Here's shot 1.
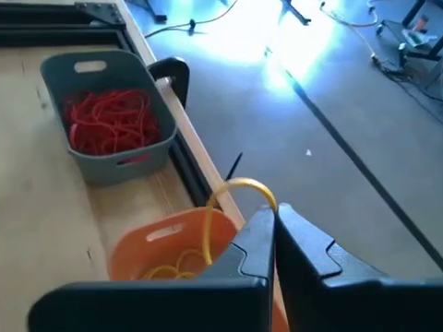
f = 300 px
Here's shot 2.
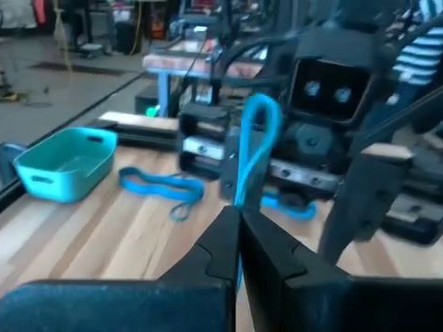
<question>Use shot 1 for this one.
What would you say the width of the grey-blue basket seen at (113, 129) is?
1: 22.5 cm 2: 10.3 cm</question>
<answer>2</answer>
